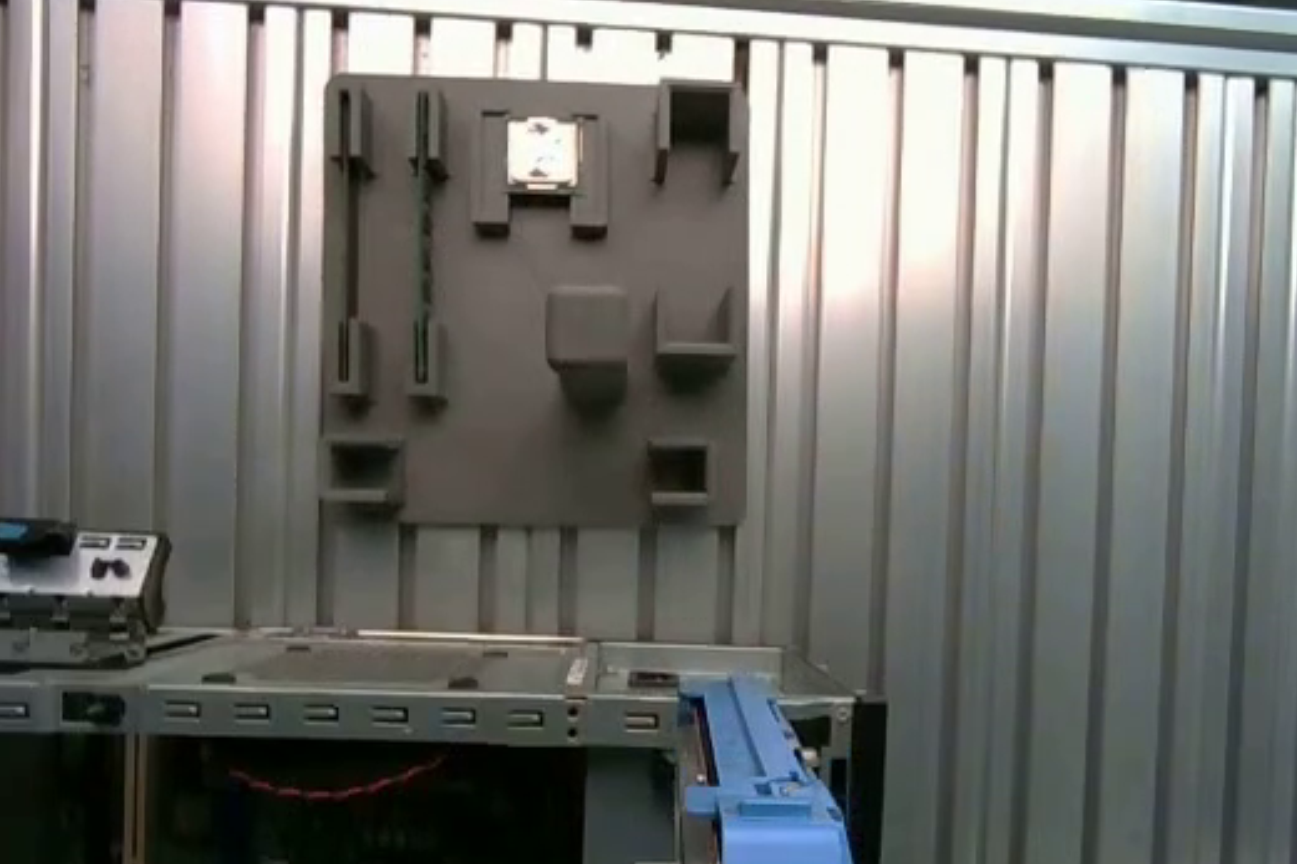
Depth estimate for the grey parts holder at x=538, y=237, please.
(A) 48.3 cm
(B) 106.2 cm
(A) 48.3 cm
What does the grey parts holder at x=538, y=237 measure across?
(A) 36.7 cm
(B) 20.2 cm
(B) 20.2 cm
